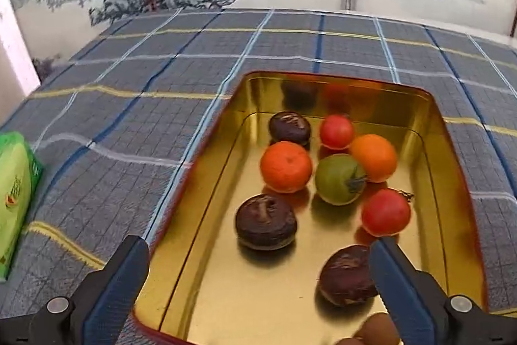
distant one of the gold metal tray, the green tomato ... green tomato
estimated width of the orange at [284, 163] (mm) ... 37
depth at the orange at [284, 163] (mm) ... 221
